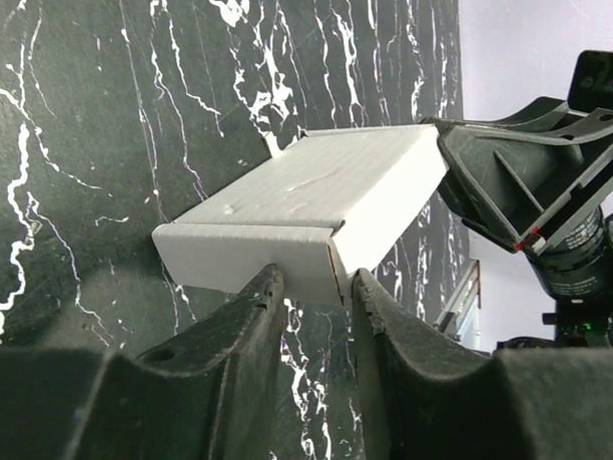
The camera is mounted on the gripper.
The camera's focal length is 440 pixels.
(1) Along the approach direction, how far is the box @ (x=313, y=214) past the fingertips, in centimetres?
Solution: 1.6 centimeters
